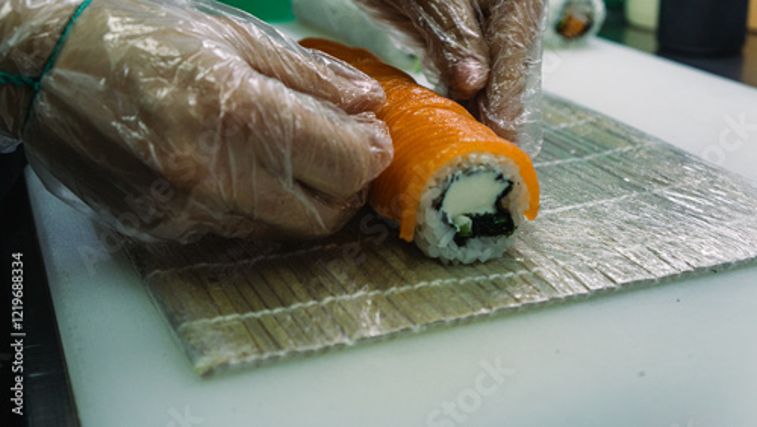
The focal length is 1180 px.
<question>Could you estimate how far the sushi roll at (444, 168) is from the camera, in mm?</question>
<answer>461 mm.</answer>
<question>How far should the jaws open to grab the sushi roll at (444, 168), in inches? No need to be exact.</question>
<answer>2 in.</answer>
